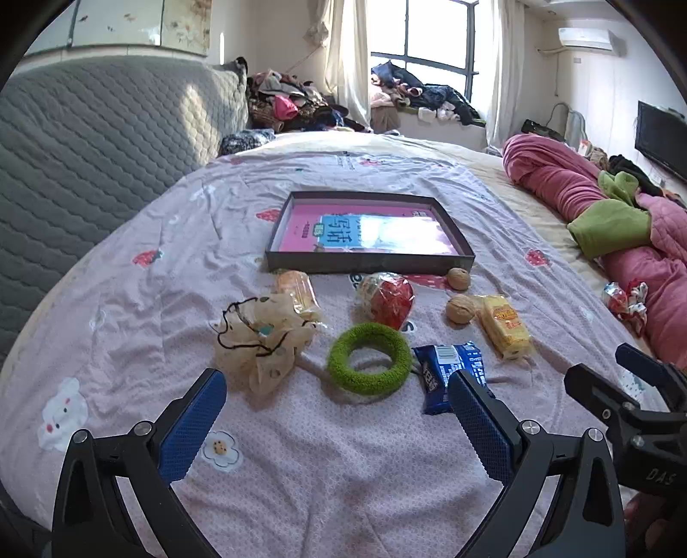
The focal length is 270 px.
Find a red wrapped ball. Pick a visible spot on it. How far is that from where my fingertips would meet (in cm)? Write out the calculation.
Where the fingertips would meet: at (338, 363), depth: about 13.1 cm
Red wrapped ball: at (387, 299), depth: about 26.1 cm
Forward = object depth - fingertip depth = 26.1 - 13.1 = 13.0 cm
Right of the fingertips: about 4.8 cm
Down from the fingertips: about -2.9 cm
Straight-line distance = sqrt(forward^2 + right^2 + down^2) = sqrt(13.0^2 + 4.8^2 + (-2.9)^2) = 14.2 cm
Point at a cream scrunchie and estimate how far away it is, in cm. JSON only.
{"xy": [262, 339], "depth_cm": 20.0}
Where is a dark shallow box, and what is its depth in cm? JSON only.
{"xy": [369, 263], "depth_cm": 35.6}
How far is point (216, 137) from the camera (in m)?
1.021
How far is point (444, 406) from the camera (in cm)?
19.6
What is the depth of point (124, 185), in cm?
51.7
